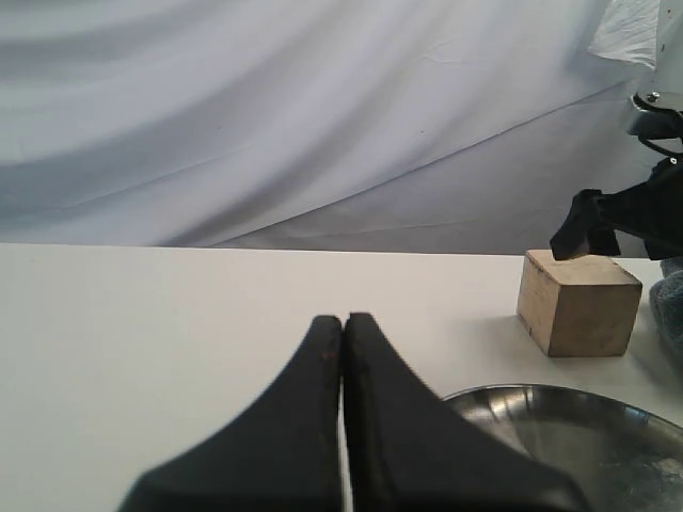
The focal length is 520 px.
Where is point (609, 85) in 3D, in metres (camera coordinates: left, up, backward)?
(-0.511, 0.277, -1.003)

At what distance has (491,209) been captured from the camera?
1.09 meters

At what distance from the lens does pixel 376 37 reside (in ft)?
3.04

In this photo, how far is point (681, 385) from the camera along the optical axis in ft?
1.47

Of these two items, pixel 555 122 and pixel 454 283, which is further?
pixel 555 122

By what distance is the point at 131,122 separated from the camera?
0.92 m

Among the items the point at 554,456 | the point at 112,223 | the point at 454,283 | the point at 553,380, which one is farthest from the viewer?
the point at 112,223

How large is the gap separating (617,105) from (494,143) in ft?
0.79

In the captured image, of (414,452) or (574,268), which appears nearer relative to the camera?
(414,452)

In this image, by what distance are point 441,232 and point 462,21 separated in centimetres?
41.0

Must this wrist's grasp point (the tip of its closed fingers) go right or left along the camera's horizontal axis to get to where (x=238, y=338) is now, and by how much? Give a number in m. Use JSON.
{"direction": "left", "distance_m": 0.095}

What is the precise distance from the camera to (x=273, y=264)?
0.63m

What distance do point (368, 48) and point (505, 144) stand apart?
13.00 inches

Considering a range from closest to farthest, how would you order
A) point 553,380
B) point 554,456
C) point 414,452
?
1. point 414,452
2. point 554,456
3. point 553,380

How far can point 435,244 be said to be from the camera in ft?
3.69

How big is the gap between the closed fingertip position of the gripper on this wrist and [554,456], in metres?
0.31

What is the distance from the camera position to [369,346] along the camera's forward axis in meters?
0.10

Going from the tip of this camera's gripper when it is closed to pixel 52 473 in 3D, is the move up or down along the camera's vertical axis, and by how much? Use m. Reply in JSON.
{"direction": "down", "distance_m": 0.127}

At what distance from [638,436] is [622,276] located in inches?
5.54

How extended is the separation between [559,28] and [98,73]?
802 millimetres

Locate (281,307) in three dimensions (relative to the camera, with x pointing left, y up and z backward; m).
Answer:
(0.060, -0.078, -0.539)

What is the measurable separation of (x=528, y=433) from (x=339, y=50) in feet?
2.40

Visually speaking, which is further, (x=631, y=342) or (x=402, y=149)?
(x=402, y=149)

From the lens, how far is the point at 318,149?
1.00 meters

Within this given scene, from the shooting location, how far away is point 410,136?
1013mm

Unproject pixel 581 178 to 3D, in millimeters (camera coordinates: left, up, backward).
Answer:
(-492, 109, -1078)

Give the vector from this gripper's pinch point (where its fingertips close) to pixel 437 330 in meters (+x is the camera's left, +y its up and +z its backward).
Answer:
(-0.092, -0.063, -0.388)
